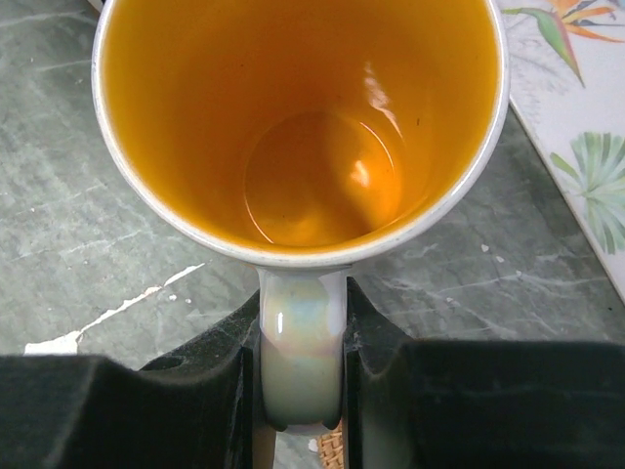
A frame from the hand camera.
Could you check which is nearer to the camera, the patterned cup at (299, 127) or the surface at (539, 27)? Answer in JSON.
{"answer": "patterned cup at (299, 127)"}
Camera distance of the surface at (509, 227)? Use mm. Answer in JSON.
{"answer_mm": 237}
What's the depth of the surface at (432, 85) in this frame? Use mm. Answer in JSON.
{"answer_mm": 121}
